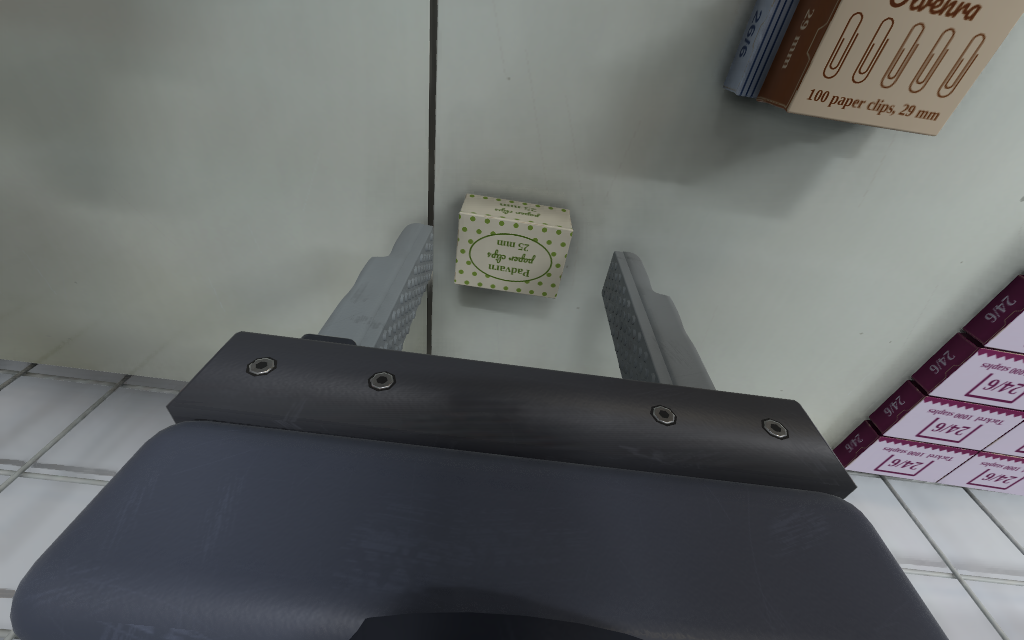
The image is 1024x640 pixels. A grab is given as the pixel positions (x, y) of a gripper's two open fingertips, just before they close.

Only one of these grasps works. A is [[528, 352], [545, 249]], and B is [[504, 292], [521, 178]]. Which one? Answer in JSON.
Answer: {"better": "B", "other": "finger_hits_object"}

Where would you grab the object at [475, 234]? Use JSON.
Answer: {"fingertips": [[473, 307], [535, 147]]}

